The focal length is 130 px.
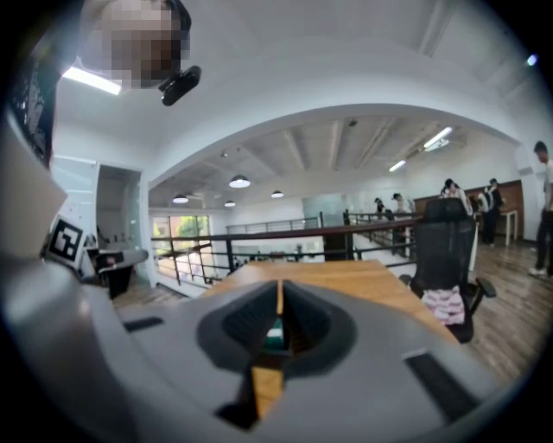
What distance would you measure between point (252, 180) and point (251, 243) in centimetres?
340.3

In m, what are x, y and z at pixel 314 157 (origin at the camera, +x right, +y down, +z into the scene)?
(1.463, -2.532, 5.183)

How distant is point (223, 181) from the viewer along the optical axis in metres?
6.195

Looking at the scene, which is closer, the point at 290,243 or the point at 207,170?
the point at 207,170

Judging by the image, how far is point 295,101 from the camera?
1089 millimetres

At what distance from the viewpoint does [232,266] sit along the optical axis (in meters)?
1.407

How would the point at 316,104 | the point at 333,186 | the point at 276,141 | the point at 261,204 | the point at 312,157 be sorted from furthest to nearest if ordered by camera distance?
the point at 261,204
the point at 333,186
the point at 312,157
the point at 276,141
the point at 316,104

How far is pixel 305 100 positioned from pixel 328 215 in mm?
5693

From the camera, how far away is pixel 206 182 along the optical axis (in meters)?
5.860

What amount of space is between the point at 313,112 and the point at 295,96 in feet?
0.969

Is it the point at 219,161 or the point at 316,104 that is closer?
the point at 316,104

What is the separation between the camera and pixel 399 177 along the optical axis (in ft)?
15.654

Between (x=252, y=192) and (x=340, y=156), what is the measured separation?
15.830 feet

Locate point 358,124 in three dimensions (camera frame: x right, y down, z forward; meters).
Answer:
(2.184, -2.622, 2.880)

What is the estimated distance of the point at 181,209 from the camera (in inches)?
201.27

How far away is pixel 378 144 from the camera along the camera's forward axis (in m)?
3.467

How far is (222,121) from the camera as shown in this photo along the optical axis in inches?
53.94

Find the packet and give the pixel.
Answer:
[273,333]
